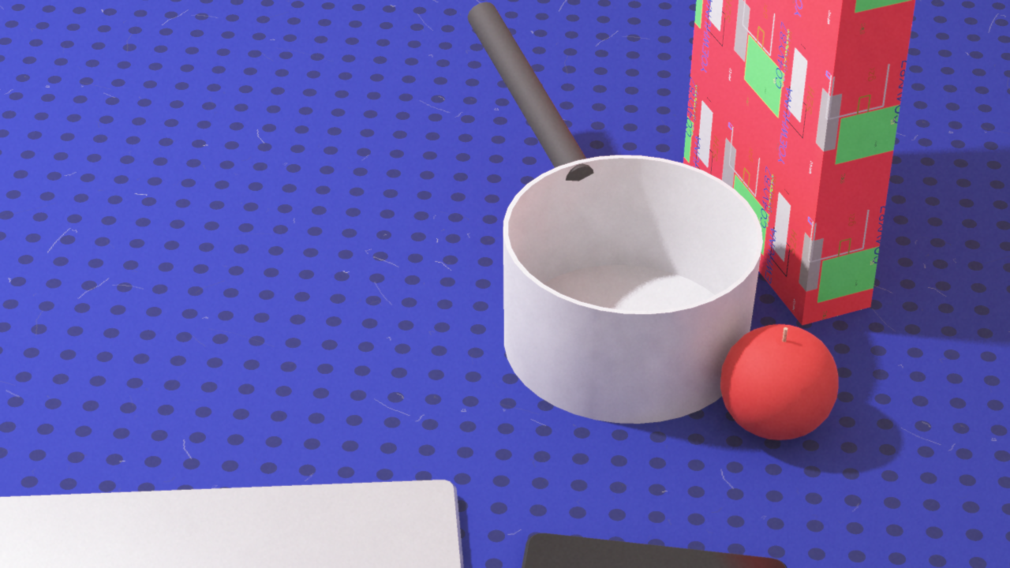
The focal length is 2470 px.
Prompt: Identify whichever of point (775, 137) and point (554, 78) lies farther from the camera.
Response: Depth comparison of point (775, 137) and point (554, 78): the farther is point (554, 78).

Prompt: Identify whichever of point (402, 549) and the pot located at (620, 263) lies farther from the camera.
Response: Depth comparison of point (402, 549) and the pot located at (620, 263): the farther is the pot located at (620, 263).

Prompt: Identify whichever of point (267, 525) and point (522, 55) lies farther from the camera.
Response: Depth comparison of point (267, 525) and point (522, 55): the farther is point (522, 55).

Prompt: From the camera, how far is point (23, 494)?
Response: In camera coordinates, point (23, 494) has a depth of 1.55 meters.

